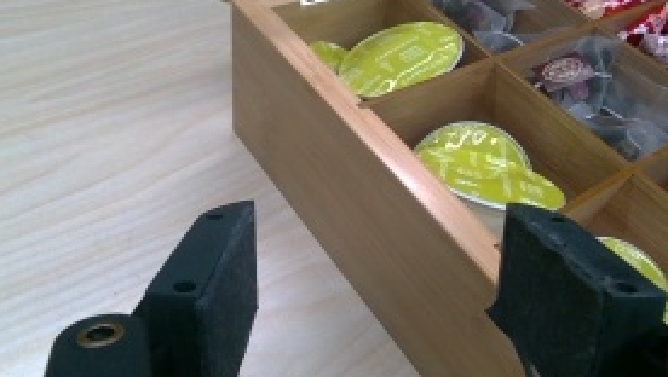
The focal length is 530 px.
Depth-wise, which is further back, point (235,143) or point (478,346)? point (235,143)
What depth would a depth sensor at the camera report for point (417,51)? Give it in mm. Roughly is fine. 222
Quick one: point (579,332) nearer the lens than point (652,44)? Yes
At what distance from the camera does point (412,242) appear? Give it in mm. Roughly is fine. 173
How far apart, point to point, are point (652,44) and point (235,143)? Give it in mm. Roughly is fine. 205
